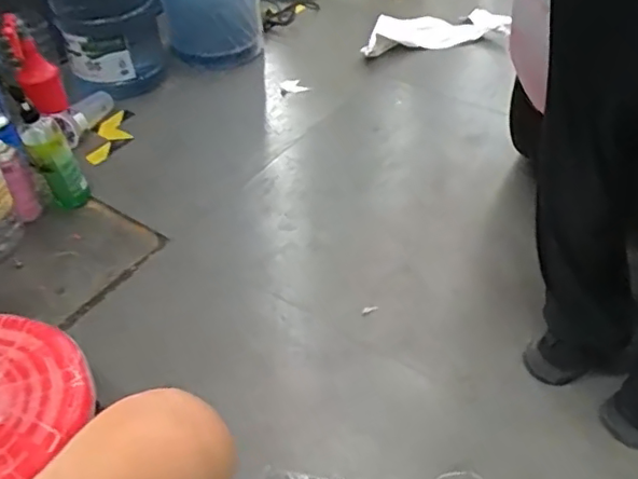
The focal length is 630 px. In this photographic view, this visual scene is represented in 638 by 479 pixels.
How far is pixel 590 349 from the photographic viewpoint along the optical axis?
3.207 ft

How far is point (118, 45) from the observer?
60.44 inches

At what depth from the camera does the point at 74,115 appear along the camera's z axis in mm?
1433

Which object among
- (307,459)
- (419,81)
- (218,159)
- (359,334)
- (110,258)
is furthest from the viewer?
(419,81)

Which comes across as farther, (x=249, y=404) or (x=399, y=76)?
(x=399, y=76)

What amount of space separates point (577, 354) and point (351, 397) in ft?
1.19

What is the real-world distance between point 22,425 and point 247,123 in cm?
92.3

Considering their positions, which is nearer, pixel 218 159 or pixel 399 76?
pixel 218 159

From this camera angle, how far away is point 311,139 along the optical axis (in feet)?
4.91

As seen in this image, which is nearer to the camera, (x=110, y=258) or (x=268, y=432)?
(x=268, y=432)

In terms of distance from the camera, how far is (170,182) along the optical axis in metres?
1.44

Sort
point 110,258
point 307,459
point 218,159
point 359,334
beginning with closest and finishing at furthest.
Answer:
point 307,459 < point 359,334 < point 110,258 < point 218,159

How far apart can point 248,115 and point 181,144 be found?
18.2 centimetres

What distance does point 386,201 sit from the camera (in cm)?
135.7

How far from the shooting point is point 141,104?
1625mm

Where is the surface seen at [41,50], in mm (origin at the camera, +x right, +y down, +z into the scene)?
(-677, -461, 1534)

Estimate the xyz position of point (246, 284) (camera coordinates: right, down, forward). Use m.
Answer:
(-0.139, 0.085, 1.198)

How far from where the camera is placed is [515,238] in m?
1.28

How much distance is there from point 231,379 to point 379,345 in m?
0.26

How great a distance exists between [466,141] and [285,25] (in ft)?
2.32

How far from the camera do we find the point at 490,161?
1441mm

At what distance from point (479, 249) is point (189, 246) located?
0.59 meters

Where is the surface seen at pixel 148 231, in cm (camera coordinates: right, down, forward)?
(-34.9, -1.7, 128.6)
